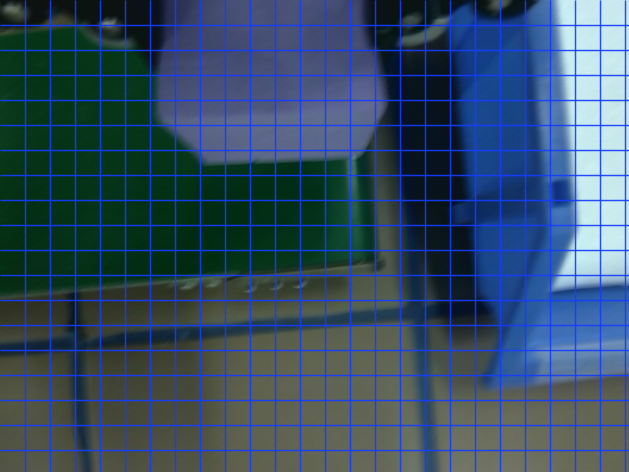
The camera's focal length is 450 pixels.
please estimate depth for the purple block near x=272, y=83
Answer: 13cm
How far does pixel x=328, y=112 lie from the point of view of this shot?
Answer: 13cm
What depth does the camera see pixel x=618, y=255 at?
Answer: 28cm
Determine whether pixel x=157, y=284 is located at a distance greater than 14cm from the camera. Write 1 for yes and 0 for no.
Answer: 1
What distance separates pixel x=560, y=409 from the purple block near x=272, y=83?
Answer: 31cm
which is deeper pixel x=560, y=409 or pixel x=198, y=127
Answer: Pixel x=560, y=409
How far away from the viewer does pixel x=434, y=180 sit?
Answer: 31cm
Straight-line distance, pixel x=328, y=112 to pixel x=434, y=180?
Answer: 20cm
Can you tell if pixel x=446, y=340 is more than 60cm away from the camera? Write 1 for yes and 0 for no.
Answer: 0
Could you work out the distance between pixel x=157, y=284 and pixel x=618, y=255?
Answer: 30cm
